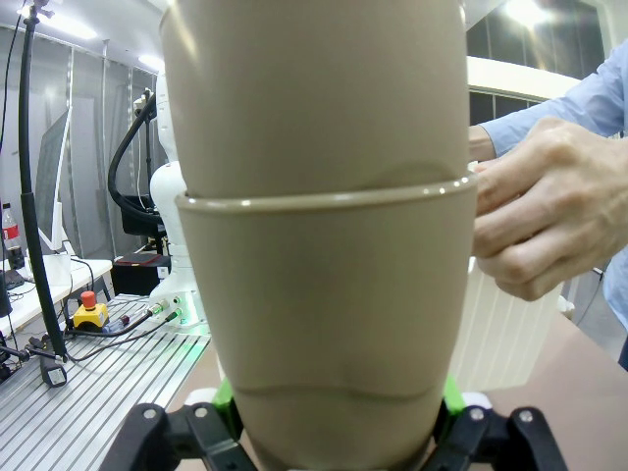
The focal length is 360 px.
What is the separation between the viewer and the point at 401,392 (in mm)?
78

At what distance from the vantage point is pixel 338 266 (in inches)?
2.49

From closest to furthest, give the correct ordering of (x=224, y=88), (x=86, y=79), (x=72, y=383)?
(x=224, y=88)
(x=72, y=383)
(x=86, y=79)

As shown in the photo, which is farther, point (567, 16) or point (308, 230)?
point (567, 16)

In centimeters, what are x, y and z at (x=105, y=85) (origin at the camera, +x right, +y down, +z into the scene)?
(-231.3, -176.7, 313.1)

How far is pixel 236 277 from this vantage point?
0.223ft

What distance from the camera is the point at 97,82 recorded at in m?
2.97

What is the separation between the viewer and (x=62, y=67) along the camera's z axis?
7.801 ft

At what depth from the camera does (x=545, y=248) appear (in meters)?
0.13

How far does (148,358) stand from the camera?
26.51 inches

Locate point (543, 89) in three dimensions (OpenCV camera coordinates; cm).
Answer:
(419.3, -286.5, 506.3)

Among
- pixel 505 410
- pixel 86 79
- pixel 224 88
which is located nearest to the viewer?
pixel 224 88

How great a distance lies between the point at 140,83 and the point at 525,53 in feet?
20.22

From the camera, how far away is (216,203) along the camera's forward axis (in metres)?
0.06

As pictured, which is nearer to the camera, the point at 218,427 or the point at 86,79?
the point at 218,427

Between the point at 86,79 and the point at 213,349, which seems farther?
the point at 86,79

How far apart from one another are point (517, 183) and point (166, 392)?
64.3 centimetres

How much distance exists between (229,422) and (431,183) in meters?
0.09

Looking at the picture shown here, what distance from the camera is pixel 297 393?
7.7cm

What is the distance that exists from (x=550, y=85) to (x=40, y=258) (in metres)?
7.29

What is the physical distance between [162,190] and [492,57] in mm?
6241

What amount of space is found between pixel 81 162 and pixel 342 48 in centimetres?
380.2

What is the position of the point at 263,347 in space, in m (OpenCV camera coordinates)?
(-0.011, 0.022, 0.073)
